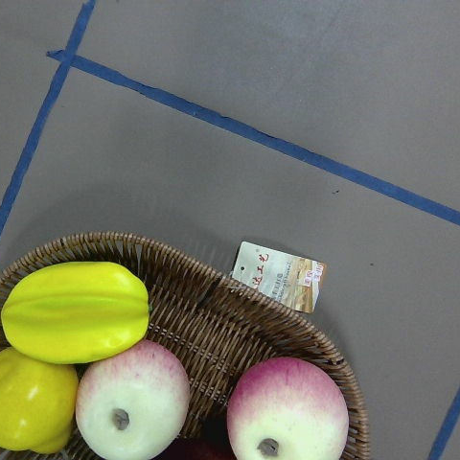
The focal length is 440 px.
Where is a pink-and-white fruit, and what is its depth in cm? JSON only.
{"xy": [287, 412], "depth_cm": 27.8}
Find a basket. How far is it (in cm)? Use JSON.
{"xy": [219, 325], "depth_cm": 35.4}
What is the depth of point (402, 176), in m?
0.352
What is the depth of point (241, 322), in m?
0.343
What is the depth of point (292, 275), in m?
0.351
